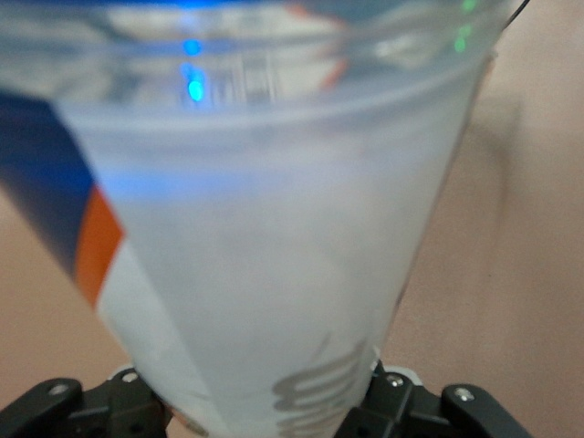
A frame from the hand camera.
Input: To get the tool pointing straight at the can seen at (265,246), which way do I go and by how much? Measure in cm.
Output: 0.3 to the left; 5.3 up
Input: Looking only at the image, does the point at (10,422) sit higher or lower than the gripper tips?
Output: lower
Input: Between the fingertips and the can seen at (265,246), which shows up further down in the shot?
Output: the fingertips
